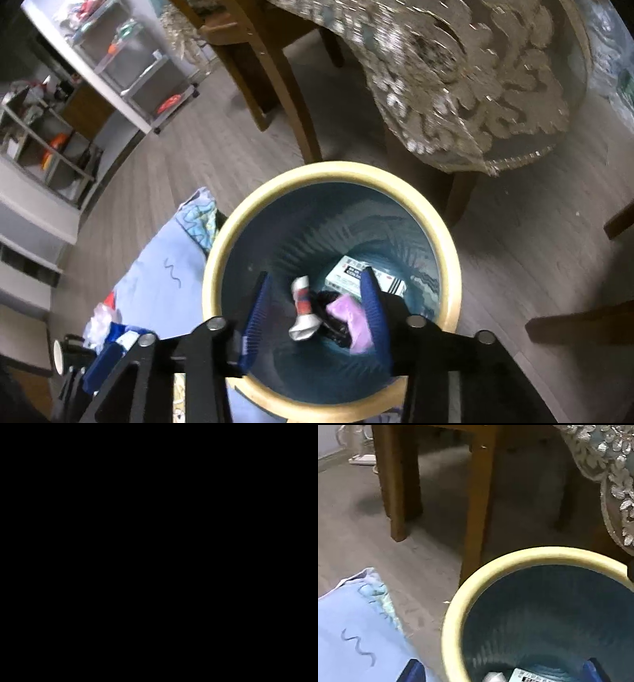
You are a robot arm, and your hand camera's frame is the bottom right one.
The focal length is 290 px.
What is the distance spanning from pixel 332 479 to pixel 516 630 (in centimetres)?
122.7

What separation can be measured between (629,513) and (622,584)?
0.298 ft

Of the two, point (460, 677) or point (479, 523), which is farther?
point (479, 523)

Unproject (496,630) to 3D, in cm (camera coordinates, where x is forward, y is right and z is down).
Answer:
(36.7, 2.7, 10.2)

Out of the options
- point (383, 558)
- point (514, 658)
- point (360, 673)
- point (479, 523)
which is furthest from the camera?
point (383, 558)

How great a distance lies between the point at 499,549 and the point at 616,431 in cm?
52.8

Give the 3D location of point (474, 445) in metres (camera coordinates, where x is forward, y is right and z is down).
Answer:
(0.465, -0.006, -0.186)

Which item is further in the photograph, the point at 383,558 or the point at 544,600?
the point at 383,558

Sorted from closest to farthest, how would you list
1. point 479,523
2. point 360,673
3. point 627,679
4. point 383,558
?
point 360,673
point 627,679
point 479,523
point 383,558

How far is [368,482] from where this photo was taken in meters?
1.17

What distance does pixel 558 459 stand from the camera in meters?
1.37

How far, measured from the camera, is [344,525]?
35.52 inches

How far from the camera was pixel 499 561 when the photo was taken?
33.1 centimetres

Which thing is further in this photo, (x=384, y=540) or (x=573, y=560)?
(x=384, y=540)

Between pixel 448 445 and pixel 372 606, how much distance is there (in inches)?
52.90

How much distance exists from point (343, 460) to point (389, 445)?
0.93 m

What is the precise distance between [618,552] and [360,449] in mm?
731

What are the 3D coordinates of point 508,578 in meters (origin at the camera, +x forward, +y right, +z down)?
(0.335, 0.039, 0.029)

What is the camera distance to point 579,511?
2.833 feet

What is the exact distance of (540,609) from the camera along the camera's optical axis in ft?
1.25

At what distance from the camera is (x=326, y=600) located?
0.32 metres

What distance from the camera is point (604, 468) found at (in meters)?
0.34

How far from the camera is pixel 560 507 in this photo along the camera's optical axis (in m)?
0.84
